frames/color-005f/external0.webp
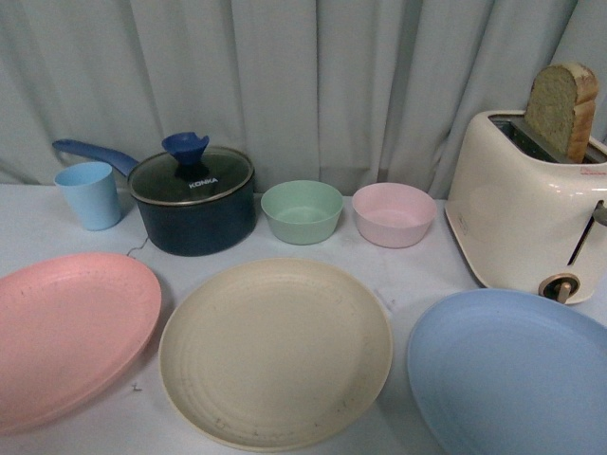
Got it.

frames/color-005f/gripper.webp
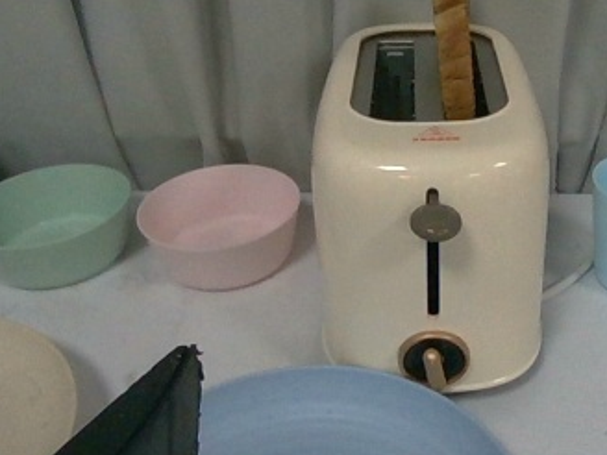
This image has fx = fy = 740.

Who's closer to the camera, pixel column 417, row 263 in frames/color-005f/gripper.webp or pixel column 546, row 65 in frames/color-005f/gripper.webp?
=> pixel column 417, row 263 in frames/color-005f/gripper.webp
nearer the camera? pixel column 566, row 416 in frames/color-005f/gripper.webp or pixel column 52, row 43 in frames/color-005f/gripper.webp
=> pixel column 566, row 416 in frames/color-005f/gripper.webp
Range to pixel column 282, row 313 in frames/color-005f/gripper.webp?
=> 51.4 cm
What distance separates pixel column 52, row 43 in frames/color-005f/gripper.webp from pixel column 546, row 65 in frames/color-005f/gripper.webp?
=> 36.6 cm
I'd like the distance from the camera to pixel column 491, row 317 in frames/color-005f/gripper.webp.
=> 39.1 cm
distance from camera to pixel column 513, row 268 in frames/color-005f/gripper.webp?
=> 37.8 cm
